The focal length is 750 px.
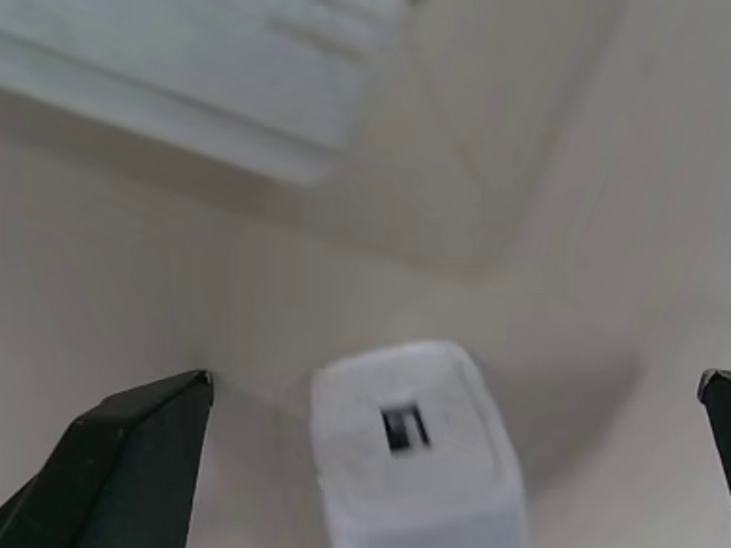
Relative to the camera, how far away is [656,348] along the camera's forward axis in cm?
10.9

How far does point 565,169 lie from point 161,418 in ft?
0.193

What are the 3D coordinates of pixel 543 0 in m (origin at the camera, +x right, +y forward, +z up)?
(0.020, 0.087, 0.031)

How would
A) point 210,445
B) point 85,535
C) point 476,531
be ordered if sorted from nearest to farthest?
point 85,535 < point 476,531 < point 210,445

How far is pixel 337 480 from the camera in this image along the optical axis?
0.292ft

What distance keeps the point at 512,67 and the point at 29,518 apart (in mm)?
71

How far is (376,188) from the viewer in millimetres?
94

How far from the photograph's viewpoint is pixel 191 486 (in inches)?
3.69

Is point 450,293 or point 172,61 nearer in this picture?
point 172,61

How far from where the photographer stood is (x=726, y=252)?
104 mm

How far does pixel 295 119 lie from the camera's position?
0.083m

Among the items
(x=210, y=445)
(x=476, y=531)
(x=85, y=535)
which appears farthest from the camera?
(x=210, y=445)

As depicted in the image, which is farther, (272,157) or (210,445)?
(210,445)

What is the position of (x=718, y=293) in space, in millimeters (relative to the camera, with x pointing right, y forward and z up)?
(51, 106, -3)

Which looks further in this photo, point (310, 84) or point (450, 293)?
point (450, 293)

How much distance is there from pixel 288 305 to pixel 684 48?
0.059 meters

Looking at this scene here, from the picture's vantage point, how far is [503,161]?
9.5 centimetres

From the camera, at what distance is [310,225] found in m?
0.095

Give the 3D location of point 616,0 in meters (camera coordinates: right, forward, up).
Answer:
(0.029, 0.088, 0.032)

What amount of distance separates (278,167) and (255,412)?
0.038 m

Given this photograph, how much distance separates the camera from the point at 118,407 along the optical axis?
83 millimetres
